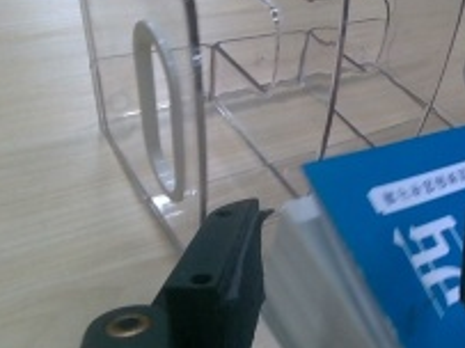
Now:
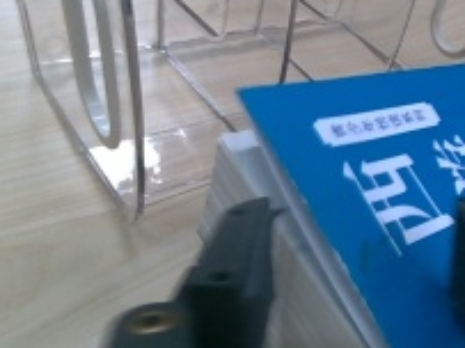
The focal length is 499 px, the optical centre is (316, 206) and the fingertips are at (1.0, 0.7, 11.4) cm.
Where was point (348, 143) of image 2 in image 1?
[398, 209]
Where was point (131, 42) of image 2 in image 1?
[200, 113]
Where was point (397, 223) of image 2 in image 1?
[440, 285]
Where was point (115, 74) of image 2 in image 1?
[184, 139]
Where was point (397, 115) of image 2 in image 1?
[443, 176]
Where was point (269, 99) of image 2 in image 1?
[330, 172]
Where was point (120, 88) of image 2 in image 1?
[187, 151]
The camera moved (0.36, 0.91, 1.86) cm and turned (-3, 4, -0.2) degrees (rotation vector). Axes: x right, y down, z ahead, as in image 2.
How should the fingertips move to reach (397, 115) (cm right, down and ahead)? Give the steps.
Match in image 1: (443, 176)
Lens distortion: small
Without the rotation = (443, 176) rotated by (3, -4, 0.2) degrees = (407, 151)
Parallax in y = 151 − 115 = 36 px
Pixels from centre = 151 − 206 = -55 px
Depth = (focal length × move down − pixels from centre × move ahead) / parallax = (499 × 0.91 − (-55) × 1.86) / 36 = (454.09 − (-102.3)) / 36 = 556.39 / 36 = 15.5 cm
Right of the camera = (x − centre x) × depth / focal length = (397 − 316) × 15.5 / 499 = 2.5 cm
Down from the camera = (y − centre y) × depth / focal length = (115 − 206) × 15.5 / 499 = -2.8 cm
Offset = (right, down, depth) − fingertips = (2.5, -2.8, 15.5) − (1.0, 0.7, 11.4) = (1.5, -3.5, 4.1) cm
Would closing now pinch that exact spot? no
